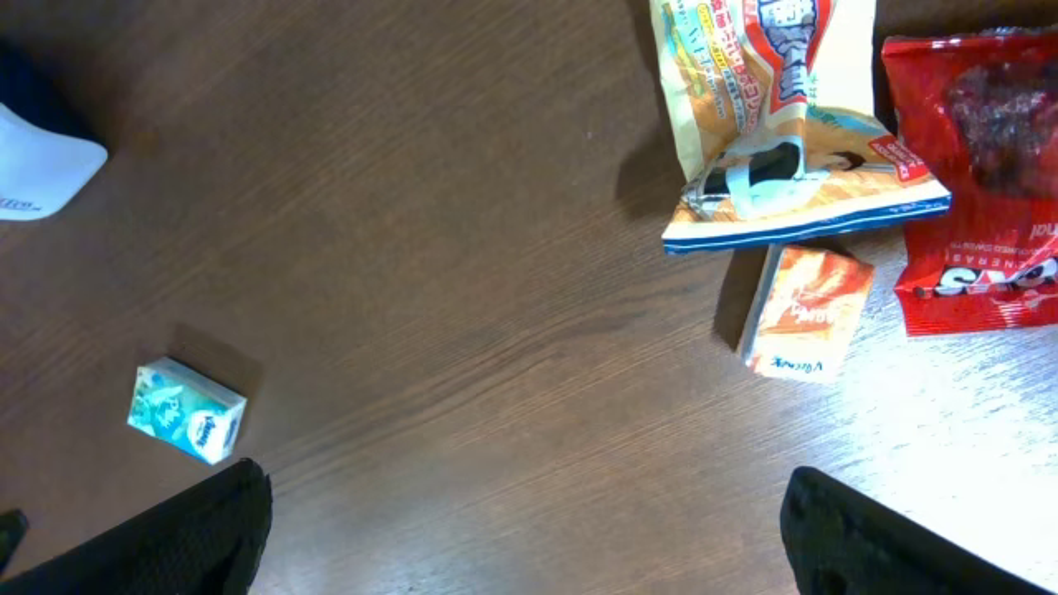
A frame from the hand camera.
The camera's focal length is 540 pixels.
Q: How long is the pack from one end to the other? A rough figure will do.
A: About 0.08 m.
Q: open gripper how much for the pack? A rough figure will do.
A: Just about 0.06 m.
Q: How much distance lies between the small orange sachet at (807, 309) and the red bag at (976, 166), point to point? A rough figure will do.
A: approx 0.11 m
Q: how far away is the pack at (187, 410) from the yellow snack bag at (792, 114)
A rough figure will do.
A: Looks like 0.43 m.
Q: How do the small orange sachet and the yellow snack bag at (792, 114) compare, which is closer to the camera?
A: The yellow snack bag is nearer.
